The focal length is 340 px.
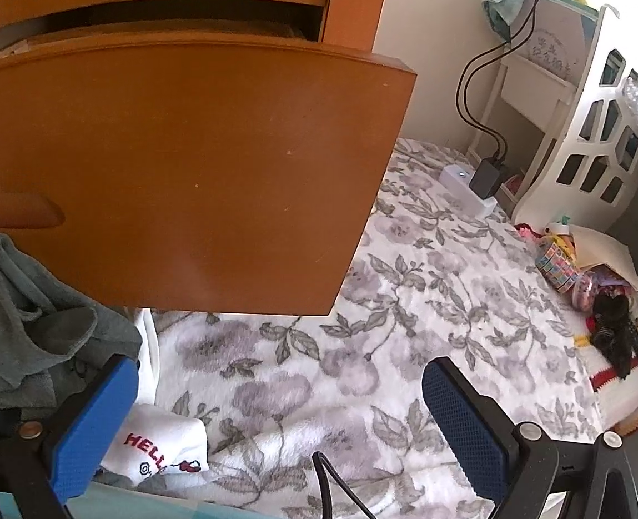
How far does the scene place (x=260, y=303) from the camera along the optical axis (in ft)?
0.62

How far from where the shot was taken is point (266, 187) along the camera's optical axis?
0.13 m

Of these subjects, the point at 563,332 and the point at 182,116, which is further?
the point at 563,332

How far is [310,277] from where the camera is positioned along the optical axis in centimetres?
17.7

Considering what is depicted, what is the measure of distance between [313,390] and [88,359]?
19.4 centimetres

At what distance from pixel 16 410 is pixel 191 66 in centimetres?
20.3

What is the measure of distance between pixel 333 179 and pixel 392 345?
0.837ft

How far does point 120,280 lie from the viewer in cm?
16.0

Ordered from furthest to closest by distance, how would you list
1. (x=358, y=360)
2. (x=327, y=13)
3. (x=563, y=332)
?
(x=563, y=332)
(x=358, y=360)
(x=327, y=13)

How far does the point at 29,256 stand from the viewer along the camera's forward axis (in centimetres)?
13.5

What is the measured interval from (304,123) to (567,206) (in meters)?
0.71

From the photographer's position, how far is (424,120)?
0.70 m

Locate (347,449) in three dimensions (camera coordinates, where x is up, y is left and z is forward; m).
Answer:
(-0.163, -0.029, 0.262)

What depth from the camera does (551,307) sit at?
1.466 ft

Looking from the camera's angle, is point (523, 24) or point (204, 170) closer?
point (204, 170)

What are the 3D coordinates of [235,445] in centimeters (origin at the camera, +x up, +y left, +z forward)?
(-14.8, 6.2, 23.7)

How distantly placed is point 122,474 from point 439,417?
0.17 m

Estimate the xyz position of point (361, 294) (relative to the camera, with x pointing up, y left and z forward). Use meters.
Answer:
(-0.039, -0.048, 0.385)

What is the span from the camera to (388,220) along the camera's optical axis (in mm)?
489

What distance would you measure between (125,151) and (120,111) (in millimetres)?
17

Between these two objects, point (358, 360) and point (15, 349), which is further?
point (358, 360)

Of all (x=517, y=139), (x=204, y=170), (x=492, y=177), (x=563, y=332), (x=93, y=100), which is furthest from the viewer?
(x=517, y=139)

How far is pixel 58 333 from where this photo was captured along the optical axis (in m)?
0.14
